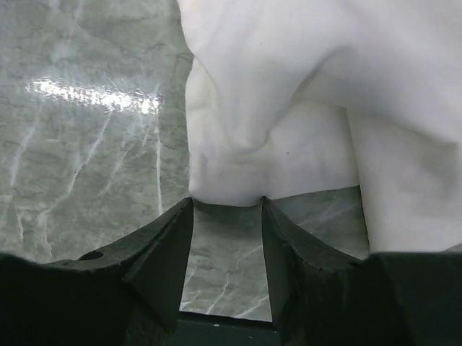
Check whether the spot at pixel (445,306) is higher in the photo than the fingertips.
No.
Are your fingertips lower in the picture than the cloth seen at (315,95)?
Yes.
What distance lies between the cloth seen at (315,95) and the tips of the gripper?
0.070 m.
